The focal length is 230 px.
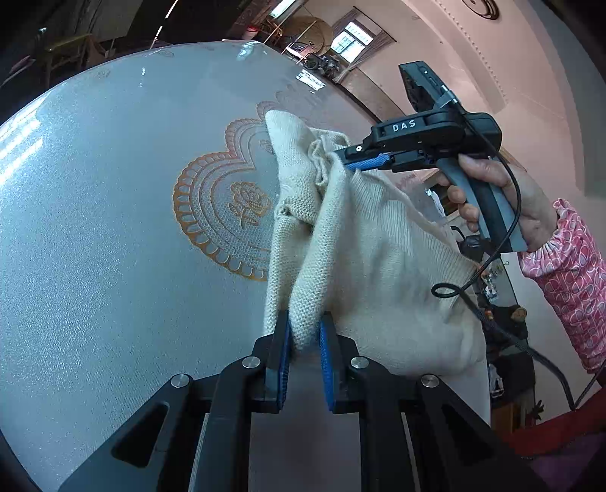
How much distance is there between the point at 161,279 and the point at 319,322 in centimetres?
8.8

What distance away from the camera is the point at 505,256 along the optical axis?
2.581m

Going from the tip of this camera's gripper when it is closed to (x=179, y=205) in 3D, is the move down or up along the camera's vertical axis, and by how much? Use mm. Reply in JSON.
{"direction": "up", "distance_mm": 69}

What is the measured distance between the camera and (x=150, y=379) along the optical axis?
0.083 metres

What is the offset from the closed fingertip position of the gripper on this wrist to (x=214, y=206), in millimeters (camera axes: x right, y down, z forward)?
(-61, -70, 24)

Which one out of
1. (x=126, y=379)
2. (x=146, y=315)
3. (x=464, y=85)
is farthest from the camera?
(x=464, y=85)

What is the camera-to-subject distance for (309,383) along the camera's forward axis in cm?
13.2

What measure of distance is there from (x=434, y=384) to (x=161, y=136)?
0.232 meters

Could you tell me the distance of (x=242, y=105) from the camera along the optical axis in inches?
9.60

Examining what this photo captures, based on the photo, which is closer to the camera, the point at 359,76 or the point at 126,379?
the point at 126,379

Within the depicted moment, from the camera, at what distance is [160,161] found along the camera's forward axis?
0.462ft

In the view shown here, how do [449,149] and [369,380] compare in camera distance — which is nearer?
[369,380]

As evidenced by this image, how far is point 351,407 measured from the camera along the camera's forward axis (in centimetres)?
6.6

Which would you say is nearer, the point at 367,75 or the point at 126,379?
the point at 126,379

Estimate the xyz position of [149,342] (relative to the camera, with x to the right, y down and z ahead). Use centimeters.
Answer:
(-7.5, 4.1, 9.2)

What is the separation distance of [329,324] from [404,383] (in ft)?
0.167

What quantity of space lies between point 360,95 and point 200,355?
6.978 meters

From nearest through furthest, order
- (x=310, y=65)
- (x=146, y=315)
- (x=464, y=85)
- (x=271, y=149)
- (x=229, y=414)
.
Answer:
(x=229, y=414) < (x=146, y=315) < (x=271, y=149) < (x=464, y=85) < (x=310, y=65)

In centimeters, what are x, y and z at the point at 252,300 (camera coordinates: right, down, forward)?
(-3.1, 2.6, 14.1)

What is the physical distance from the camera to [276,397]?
6.7 centimetres

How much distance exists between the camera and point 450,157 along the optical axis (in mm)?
172

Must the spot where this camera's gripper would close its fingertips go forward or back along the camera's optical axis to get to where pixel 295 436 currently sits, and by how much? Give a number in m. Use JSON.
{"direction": "back", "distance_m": 0.023}

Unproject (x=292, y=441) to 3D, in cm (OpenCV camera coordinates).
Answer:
(-0.6, 10.5, 10.4)

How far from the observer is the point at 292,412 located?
0.378 feet

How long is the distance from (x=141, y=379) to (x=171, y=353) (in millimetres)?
22

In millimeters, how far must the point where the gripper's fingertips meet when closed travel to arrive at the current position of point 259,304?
30

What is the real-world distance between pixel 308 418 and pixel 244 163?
20.3 cm
